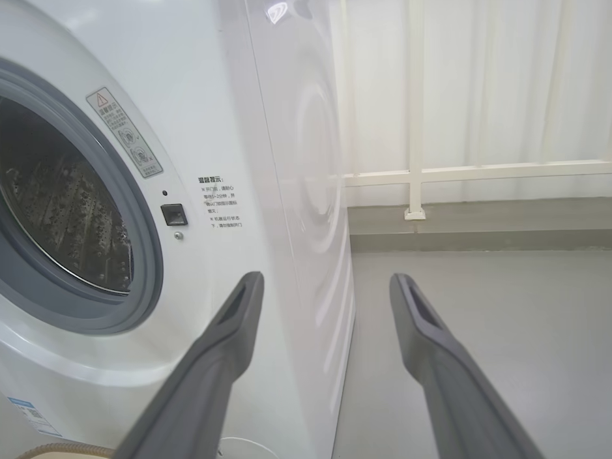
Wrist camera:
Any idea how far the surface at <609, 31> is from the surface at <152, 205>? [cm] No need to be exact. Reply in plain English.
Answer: The surface at <152, 205> lies at a distance from the surface at <609, 31> of about 134 cm.
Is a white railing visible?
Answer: Yes
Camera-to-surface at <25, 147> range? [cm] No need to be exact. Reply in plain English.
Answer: The estimated depth of the surface at <25, 147> from the camera is 54 cm.
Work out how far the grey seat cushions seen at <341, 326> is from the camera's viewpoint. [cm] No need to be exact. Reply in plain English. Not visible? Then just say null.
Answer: null
